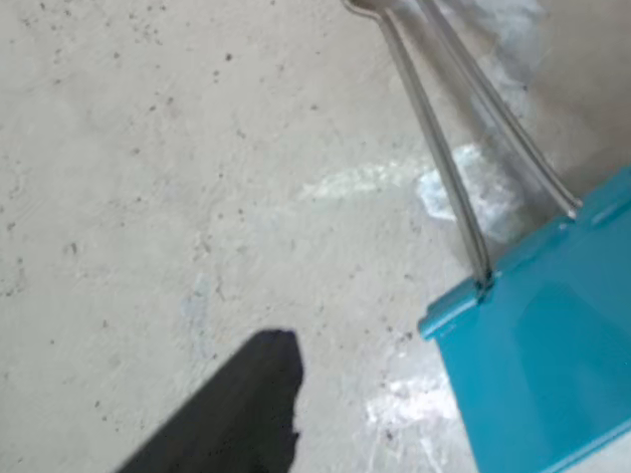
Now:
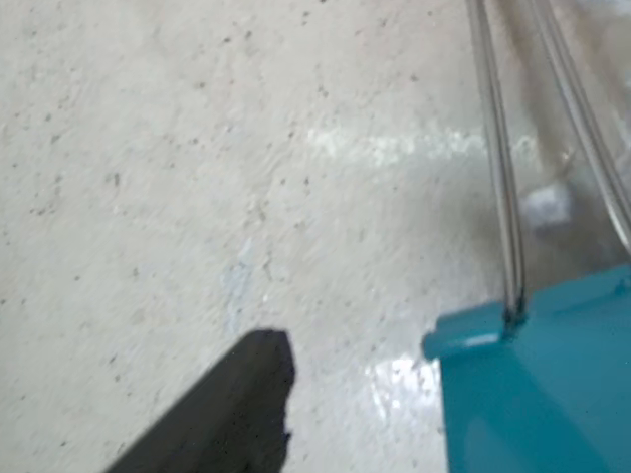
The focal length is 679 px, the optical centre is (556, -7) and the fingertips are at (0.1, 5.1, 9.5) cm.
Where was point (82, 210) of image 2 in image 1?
[47, 282]
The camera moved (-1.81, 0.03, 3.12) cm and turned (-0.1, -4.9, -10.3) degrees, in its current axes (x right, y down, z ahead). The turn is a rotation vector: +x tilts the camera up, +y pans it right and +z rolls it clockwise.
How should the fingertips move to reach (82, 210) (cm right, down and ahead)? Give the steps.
Same point in image 1: (47, 282)
Lens distortion: small, but non-square pixels can throw off triangulation
Depth by eye: about 15.1 cm
Right of the camera: about -10.6 cm
Down from the camera: about 4.5 cm
From the fingertips = (right, down, depth) - fingertips = (-10.6, 4.5, 15.1) - (0.1, 5.1, 9.5) = (-10.7, -0.6, 5.6) cm
Between the fingers? no
